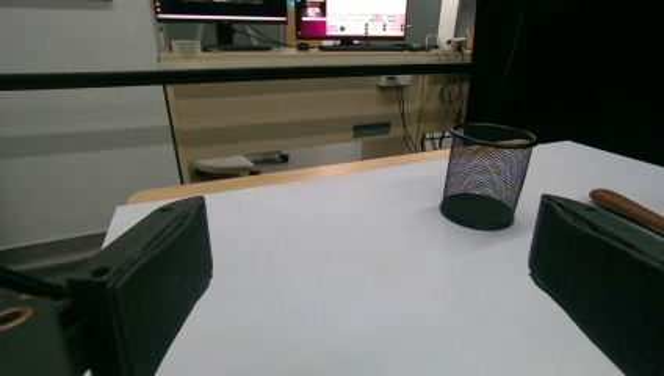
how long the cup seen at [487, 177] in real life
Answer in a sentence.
It measures roughly 124mm.
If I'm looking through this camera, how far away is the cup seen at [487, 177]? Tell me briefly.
Estimated at 347mm.
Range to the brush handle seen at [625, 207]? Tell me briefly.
Looks like 391mm.
